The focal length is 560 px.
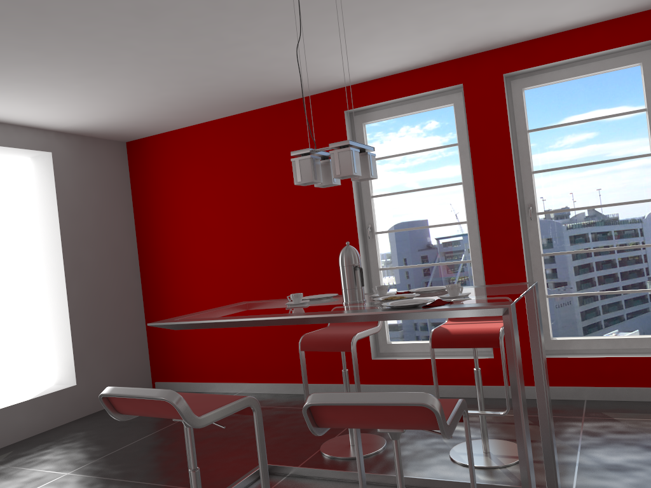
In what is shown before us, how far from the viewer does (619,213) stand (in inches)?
156

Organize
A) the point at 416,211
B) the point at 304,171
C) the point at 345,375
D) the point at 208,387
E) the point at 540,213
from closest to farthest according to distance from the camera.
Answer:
the point at 304,171 < the point at 345,375 < the point at 540,213 < the point at 416,211 < the point at 208,387

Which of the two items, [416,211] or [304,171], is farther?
[416,211]

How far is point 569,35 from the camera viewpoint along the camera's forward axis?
394 cm

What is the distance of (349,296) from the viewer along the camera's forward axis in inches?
102

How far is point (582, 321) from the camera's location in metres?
4.10

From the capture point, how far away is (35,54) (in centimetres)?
335

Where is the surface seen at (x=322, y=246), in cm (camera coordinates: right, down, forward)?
(-2, 2, 489)

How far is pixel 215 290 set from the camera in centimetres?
543

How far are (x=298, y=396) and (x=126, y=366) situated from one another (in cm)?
185

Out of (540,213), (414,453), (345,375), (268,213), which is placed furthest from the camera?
(268,213)

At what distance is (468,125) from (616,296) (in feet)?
5.34

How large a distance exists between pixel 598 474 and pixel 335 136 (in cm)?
313

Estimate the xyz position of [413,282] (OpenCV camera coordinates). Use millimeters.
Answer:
(728, 318, 4663)

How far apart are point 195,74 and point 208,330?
2.53 meters

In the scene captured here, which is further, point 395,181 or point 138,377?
point 138,377

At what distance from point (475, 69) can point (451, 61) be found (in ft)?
0.66

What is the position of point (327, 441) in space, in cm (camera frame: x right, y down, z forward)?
(1, 129, 369)

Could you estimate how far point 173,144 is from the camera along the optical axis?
5.59 m

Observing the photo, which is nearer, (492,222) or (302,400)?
(492,222)

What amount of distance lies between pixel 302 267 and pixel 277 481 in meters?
2.15

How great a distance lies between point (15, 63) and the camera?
3.45 meters

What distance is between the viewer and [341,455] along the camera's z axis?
3.40 m
